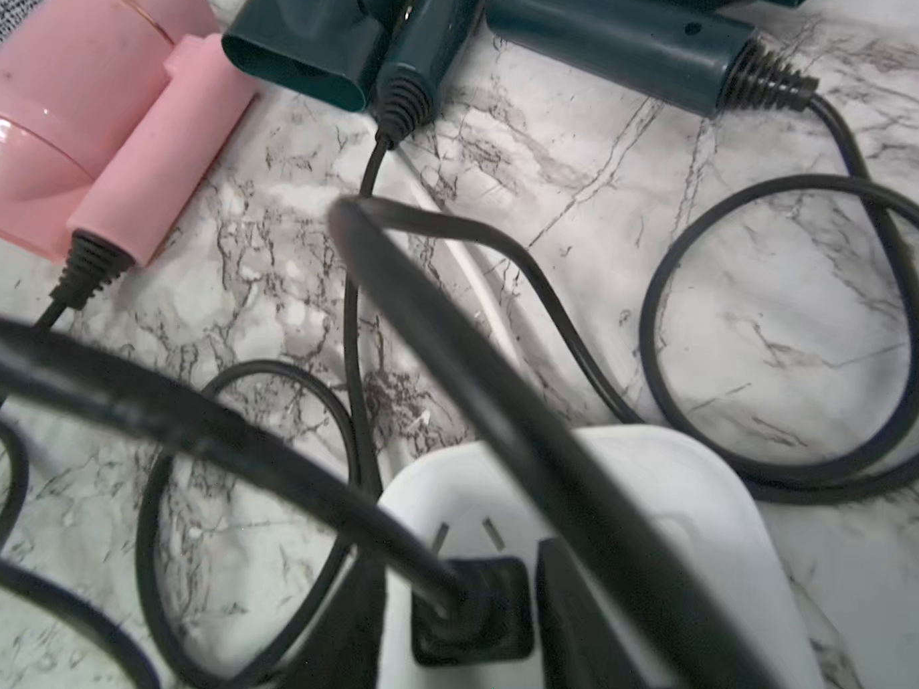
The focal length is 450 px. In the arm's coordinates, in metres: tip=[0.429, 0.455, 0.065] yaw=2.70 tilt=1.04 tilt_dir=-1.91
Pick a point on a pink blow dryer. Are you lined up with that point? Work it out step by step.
Pink blow dryer: pixel (80, 139)
Going straight down, the gripper lands at: (466, 572)
Gap right in the image ≈ -0.183 m
Gap up in the image ≈ 0.169 m
Image right, in the arm's axes = (cos(yaw), sin(yaw)) = (cos(2.70), sin(2.70)) = (-0.904, 0.427)
Image up, in the arm's axes = (-sin(yaw), cos(yaw)) = (-0.427, -0.904)
Move = gap right * image right + gap up * image up = -0.183 * (-0.904, 0.427) + 0.169 * (-0.427, -0.904) = (0.093, -0.231) m
Goal = tip + move = (0.429, 0.455) + (0.093, -0.231) = (0.522, 0.224) m
Length of the move = sqrt(0.093^2 + (-0.231)^2) = 0.249 m
Lined up (within 0.02 m)? 0.249 >= 0.02, so no
